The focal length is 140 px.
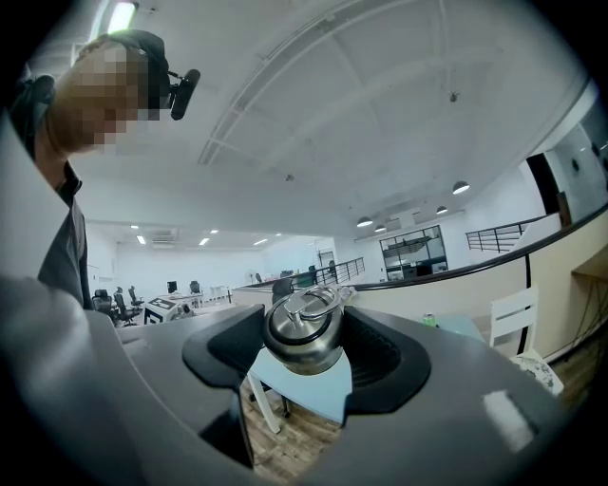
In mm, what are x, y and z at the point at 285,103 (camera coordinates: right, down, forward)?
(-303, -2077, 1752)

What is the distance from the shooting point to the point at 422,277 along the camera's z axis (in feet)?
2.725

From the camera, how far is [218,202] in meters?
2.504

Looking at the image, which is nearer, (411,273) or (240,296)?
(240,296)

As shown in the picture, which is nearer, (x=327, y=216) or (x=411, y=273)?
(x=327, y=216)

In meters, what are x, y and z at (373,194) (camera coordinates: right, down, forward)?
(2.580, -1.567, 4.915)

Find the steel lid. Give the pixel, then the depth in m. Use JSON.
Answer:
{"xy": [304, 334], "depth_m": 0.085}

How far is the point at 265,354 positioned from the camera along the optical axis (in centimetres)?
71.9

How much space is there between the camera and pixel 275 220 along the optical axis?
3467mm

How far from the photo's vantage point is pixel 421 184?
14.435 feet

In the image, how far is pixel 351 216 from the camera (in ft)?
19.897

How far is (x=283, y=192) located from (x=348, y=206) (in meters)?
2.876

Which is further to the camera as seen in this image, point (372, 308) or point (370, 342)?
point (372, 308)

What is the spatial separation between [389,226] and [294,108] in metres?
6.497

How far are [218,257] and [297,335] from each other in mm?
6671

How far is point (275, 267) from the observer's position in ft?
18.858

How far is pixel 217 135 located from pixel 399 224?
7439mm

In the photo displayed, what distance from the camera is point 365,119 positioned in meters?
2.173
